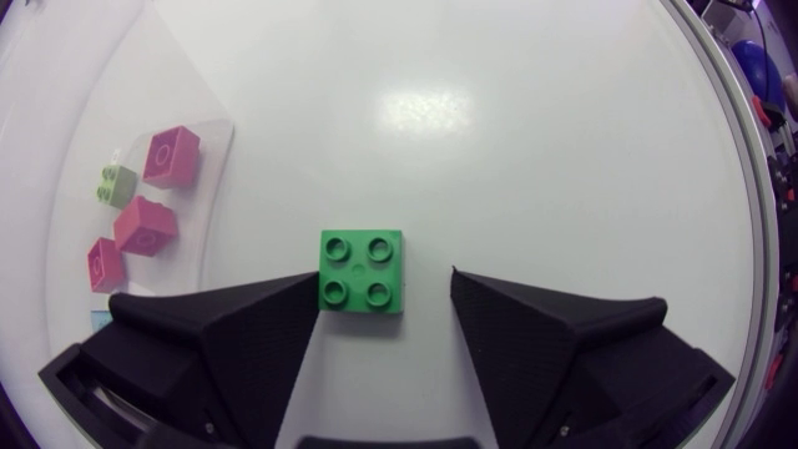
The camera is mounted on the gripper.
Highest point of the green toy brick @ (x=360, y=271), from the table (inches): 0.9
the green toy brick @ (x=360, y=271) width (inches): 1.2
